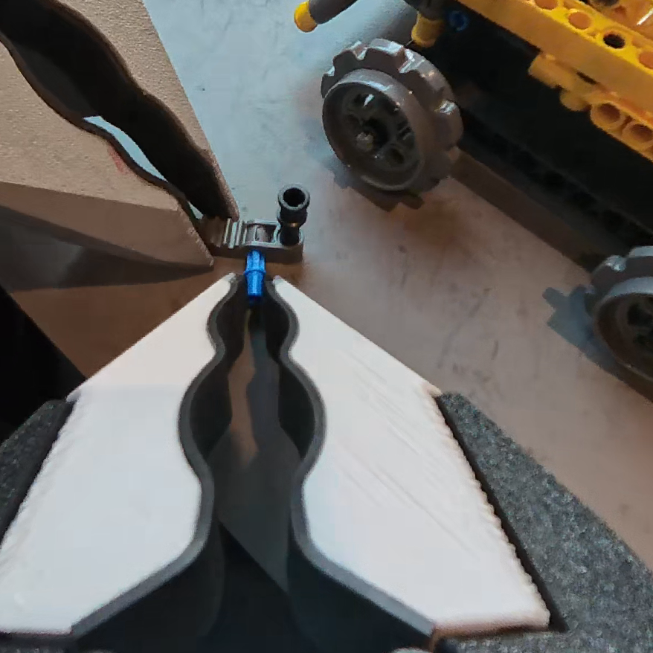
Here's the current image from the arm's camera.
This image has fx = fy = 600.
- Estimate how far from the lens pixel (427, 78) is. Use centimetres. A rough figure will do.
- approx. 14 centimetres
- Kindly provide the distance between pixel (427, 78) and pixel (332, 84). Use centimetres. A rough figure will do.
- approx. 3 centimetres
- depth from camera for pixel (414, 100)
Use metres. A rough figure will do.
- approx. 0.14 metres
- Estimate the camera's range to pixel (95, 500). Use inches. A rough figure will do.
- approx. 3 inches
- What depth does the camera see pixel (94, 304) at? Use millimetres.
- approx. 149 millimetres
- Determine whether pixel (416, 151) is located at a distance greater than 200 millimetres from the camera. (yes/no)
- no
